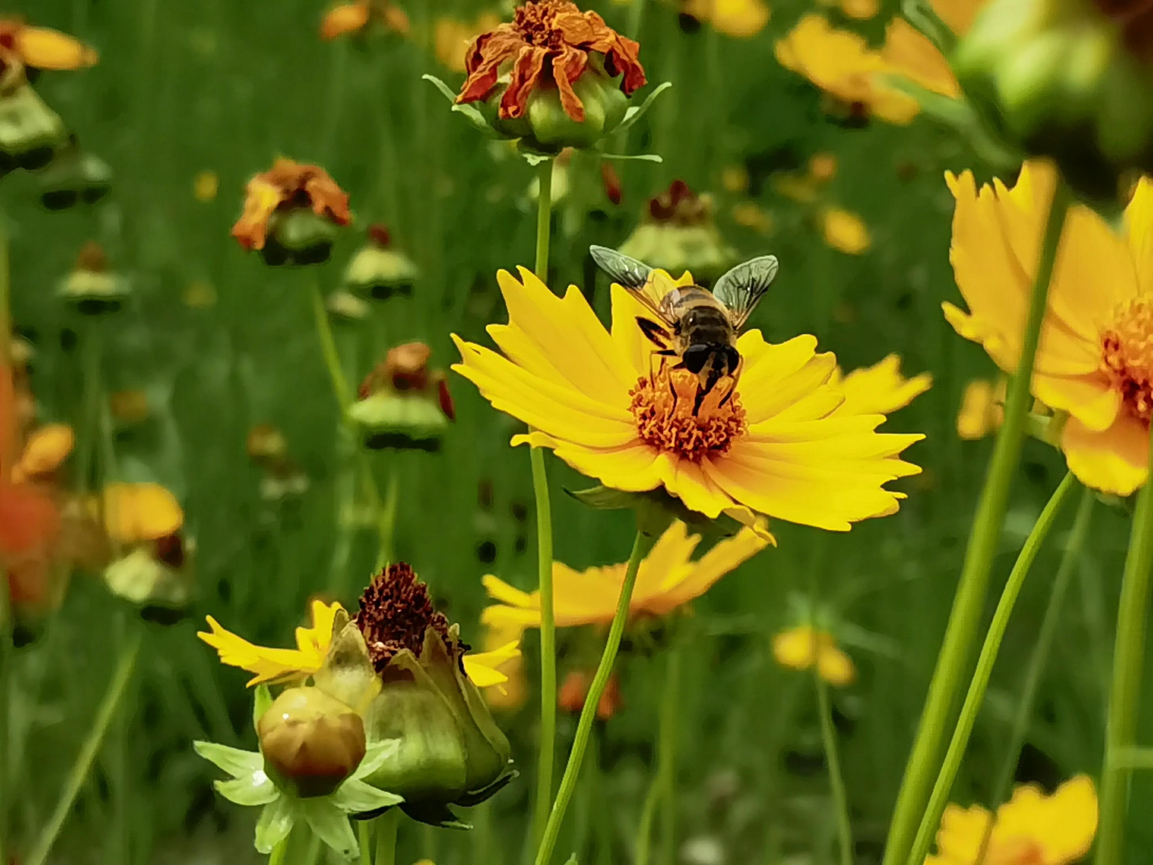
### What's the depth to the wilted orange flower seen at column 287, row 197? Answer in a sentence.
From where the picture was taken, the wilted orange flower seen at column 287, row 197 is about 26.1 cm away.

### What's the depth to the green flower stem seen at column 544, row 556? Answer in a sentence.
From where the picture was taken, the green flower stem seen at column 544, row 556 is about 17.3 cm away.

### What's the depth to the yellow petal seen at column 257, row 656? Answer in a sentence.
From where the picture was taken, the yellow petal seen at column 257, row 656 is about 17.5 cm away.

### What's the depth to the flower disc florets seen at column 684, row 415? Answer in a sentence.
From where the picture was taken, the flower disc florets seen at column 684, row 415 is about 18.9 cm away.

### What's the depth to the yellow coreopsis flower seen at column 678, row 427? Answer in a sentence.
From where the picture was taken, the yellow coreopsis flower seen at column 678, row 427 is about 18.8 cm away.

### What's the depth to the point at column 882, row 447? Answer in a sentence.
From where the picture was taken, the point at column 882, row 447 is about 17.8 cm away.

